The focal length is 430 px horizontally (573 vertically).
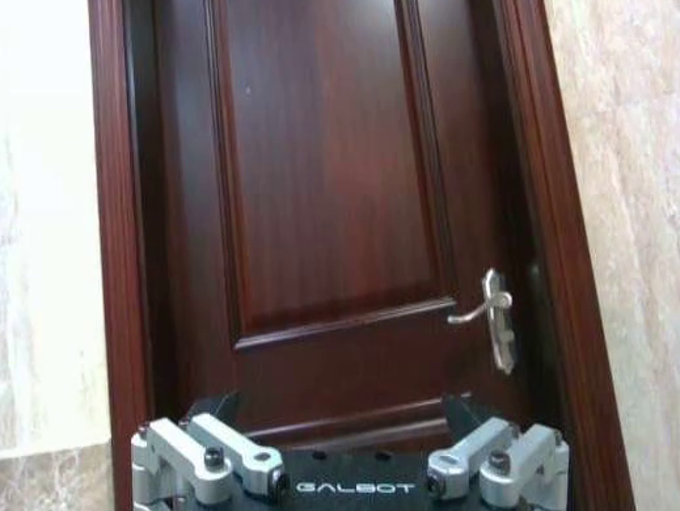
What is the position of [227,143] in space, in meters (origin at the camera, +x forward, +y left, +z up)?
(0.893, 0.239, 0.177)

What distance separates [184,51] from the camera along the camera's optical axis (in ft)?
3.015

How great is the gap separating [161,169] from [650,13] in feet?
3.100

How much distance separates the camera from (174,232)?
0.878m

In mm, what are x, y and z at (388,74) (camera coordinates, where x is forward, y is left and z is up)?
(889, -99, 280)

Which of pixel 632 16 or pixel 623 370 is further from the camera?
pixel 632 16

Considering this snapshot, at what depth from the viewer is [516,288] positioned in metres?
0.818

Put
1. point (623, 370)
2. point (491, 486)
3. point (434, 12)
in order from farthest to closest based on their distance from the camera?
point (434, 12), point (623, 370), point (491, 486)

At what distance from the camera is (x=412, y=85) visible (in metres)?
0.882

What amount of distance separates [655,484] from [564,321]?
0.227 metres

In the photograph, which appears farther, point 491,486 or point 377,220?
point 377,220

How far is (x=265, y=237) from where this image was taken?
870 millimetres

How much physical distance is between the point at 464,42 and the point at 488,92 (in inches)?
3.74

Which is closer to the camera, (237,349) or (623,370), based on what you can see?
(623,370)

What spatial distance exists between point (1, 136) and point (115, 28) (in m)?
0.287

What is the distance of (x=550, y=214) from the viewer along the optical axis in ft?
2.410

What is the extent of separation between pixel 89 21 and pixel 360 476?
3.205 feet

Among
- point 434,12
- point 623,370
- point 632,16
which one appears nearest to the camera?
point 623,370

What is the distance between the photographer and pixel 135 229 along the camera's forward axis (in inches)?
31.13

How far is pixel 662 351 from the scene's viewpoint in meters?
0.702

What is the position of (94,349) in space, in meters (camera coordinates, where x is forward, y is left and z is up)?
(0.776, 0.462, -0.132)

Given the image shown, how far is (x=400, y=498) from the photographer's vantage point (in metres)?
0.130

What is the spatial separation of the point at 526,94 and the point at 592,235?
21.3cm
